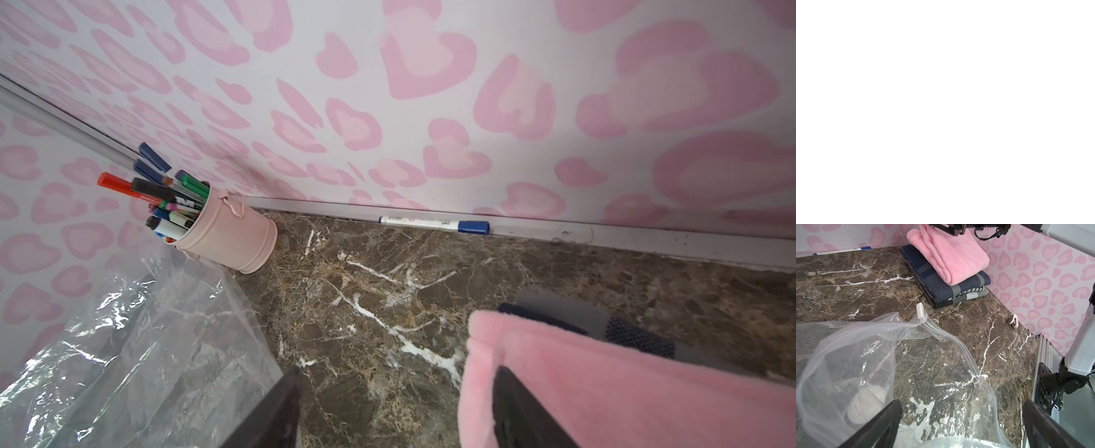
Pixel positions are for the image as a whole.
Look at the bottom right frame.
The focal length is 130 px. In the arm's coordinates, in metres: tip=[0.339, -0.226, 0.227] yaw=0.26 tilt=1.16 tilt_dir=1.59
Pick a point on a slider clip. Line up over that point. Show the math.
Slider clip: pixel (920, 310)
Where the gripper would land: (908, 421)
Offset right in the picture ≈ -0.037 m (measured in the arm's xy plane; from this camera angle, the point appears right of the landing spot)
Offset up in the picture ≈ 0.173 m
Picture right, in the arm's axes = (cos(yaw), sin(yaw)) = (cos(0.26), sin(0.26)) = (0.966, 0.257)
Picture up, in the arm's axes = (-sin(yaw), cos(yaw)) = (-0.257, 0.966)
Move = offset right × picture right + offset up × picture up = -0.037 × (0.966, 0.257) + 0.173 × (-0.257, 0.966) = (-0.080, 0.158) m
New position = tip + move = (0.339, -0.226) + (-0.080, 0.158) = (0.259, -0.068) m
Length of the move = √((-0.080)² + 0.158²) = 0.177 m
Lined up before moving (within 0.02 m)? 0.177 ≥ 0.02, so no
